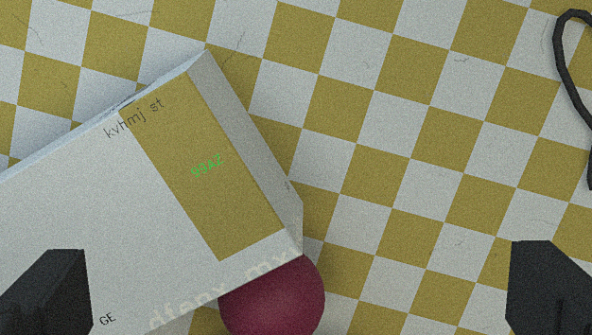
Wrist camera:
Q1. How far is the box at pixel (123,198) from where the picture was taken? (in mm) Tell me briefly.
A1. Close to 263 mm.

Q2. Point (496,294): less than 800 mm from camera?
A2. Yes.

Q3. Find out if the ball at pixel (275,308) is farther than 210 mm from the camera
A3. Yes.

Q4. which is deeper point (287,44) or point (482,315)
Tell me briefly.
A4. Point (482,315) is the more distant one.

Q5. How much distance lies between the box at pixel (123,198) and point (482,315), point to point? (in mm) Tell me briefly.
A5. Just about 207 mm.

